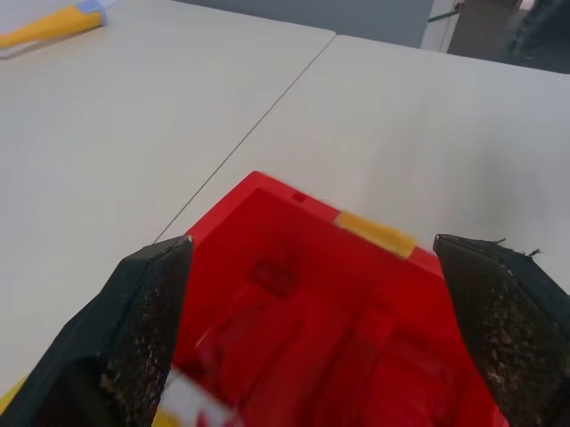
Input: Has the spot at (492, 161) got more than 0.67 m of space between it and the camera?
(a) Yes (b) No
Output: (b) No
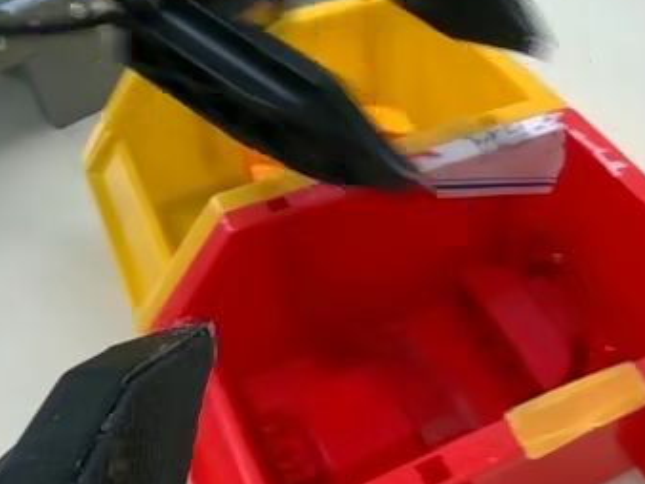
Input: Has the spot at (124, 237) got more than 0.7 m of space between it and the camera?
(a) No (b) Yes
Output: (a) No
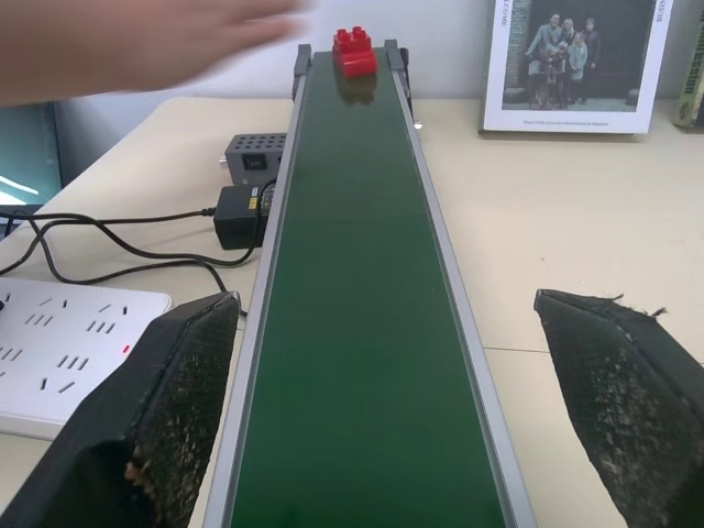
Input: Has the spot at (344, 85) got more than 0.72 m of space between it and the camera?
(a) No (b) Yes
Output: (a) No
